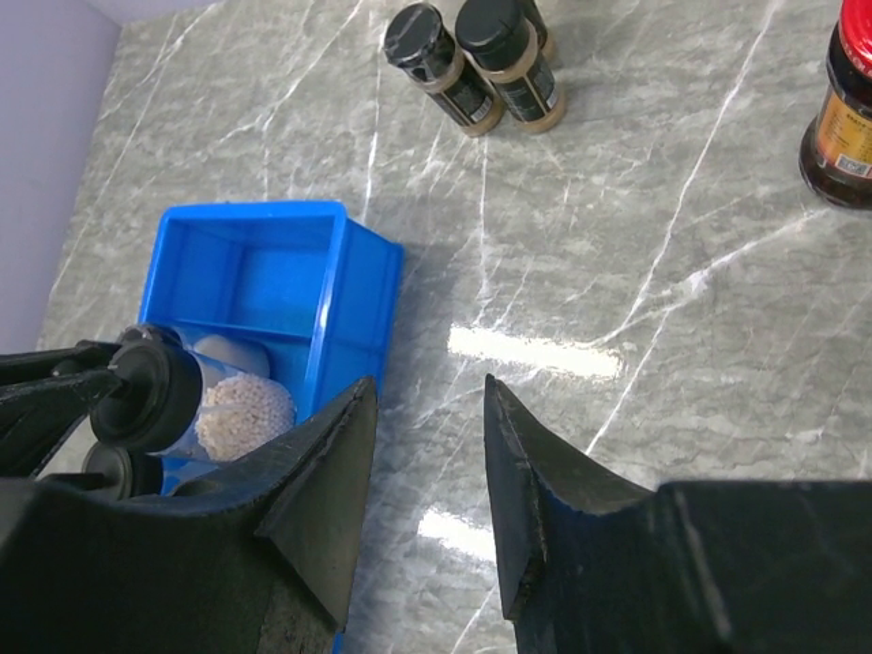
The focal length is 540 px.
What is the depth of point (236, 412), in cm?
32.2
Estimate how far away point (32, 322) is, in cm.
66.8
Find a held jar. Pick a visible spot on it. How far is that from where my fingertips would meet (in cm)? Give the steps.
Where the fingertips would meet: at (426, 391), depth ≈ 14.9 cm
Held jar: at (220, 406), depth ≈ 31.6 cm
Ahead = object depth - fingertip depth = 31.6 - 14.9 = 16.7 cm
Right of the fingertips ≈ -12.8 cm
Down from the fingertips ≈ 3.0 cm
Distance = sqrt(ahead^2 + right^2 + down^2) = sqrt(16.7^2 + (-12.8)^2 + 3.0^2) = 21.3 cm
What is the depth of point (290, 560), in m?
0.072
